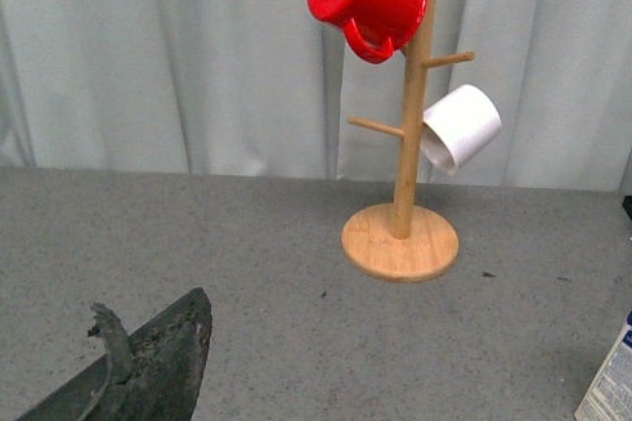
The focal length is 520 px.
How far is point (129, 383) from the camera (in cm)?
7.1
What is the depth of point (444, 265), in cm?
54.1
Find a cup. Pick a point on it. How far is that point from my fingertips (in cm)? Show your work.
Where the fingertips would meet: at (425, 307), depth ≈ 10.2 cm
Cup: at (461, 122), depth ≈ 49.7 cm
Forward = object depth - fingertip depth = 49.7 - 10.2 = 39.5 cm
Right of the fingertips ≈ 7.5 cm
Down from the fingertips ≈ -10.7 cm
Total distance = √(forward² + right² + down²) = √(39.5² + 7.5² + (-10.7)²) = 41.6 cm
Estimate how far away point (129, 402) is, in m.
0.071
